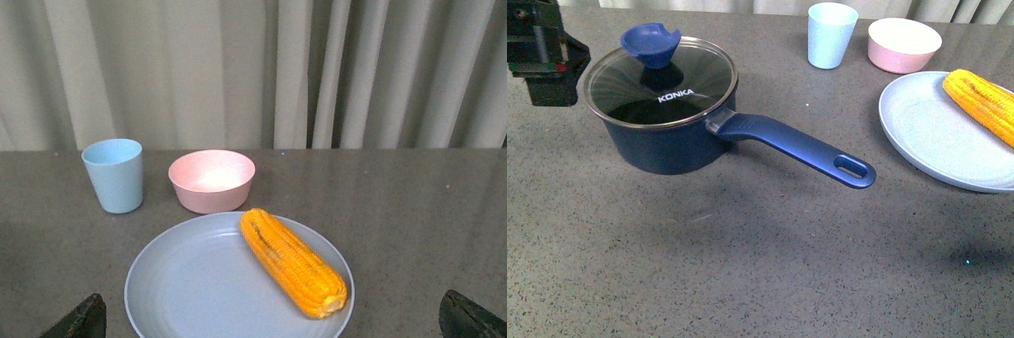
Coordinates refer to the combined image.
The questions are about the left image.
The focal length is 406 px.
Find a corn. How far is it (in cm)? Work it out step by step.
Position in the image: (294, 261)
Endpoints: (275, 280), (307, 246)
Span in pixels = √((307 - 275)² + (280 - 246)²) = 47 px
Physical span ≈ 4.7 cm
Distance = focal length × physical span / span in pixels = 406 × 4.7 / 47 = 40.6 cm
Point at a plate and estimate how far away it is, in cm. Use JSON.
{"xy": [188, 311], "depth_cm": 40.0}
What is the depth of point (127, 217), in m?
0.548
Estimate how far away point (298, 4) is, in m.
0.574
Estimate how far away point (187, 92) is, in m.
0.662
